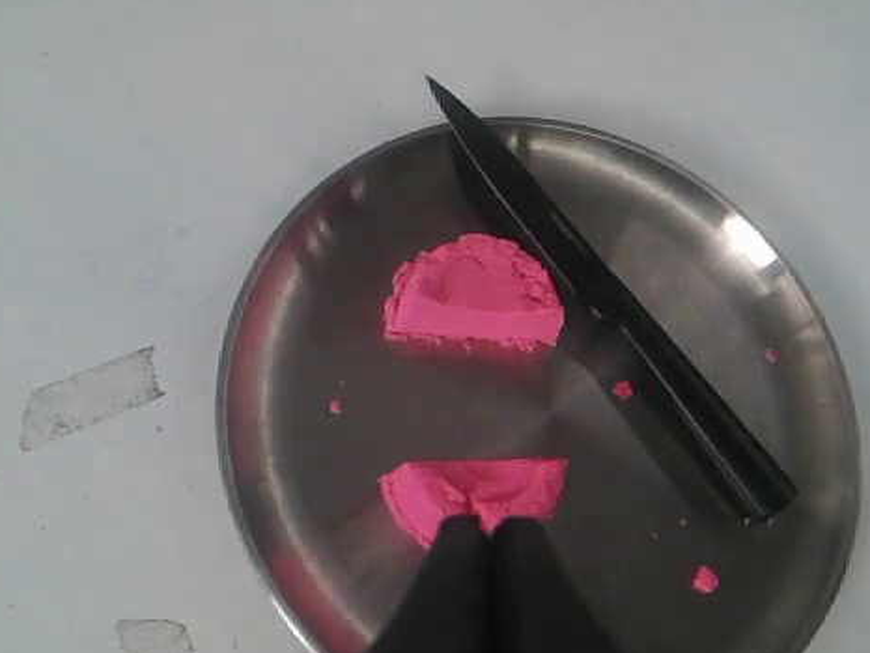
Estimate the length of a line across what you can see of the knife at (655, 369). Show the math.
Physical size ≈ 21.0 cm
Edges: (451, 131), (777, 512)
Apparent size = sqrt((777 - 451)^2 + (512 - 131)^2) = 501 px
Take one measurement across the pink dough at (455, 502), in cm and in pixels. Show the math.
Physical size ≈ 6.3 cm
Edges: (387, 505), (557, 499)
Apparent size = sqrt((557 - 387)^2 + (505 - 499)^2) = 170 px
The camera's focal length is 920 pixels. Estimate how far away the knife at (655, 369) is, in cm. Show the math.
Distance = focal length * physical size / apparent size = 920 * 21.0 / 501 = 38.6 cm
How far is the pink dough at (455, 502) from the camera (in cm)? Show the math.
Distance = focal length * physical size / apparent size = 920 * 6.3 / 170 = 34.1 cm
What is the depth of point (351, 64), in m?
0.41
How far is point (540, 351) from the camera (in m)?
0.39
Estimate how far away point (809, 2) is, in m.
0.50
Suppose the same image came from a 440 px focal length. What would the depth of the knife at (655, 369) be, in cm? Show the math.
Distance = focal length * physical size / apparent size = 440 * 21.0 / 501 = 18.4 cm
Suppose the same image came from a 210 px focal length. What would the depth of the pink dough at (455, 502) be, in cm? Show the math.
Distance = focal length * physical size / apparent size = 210 * 6.3 / 170 = 7.8 cm
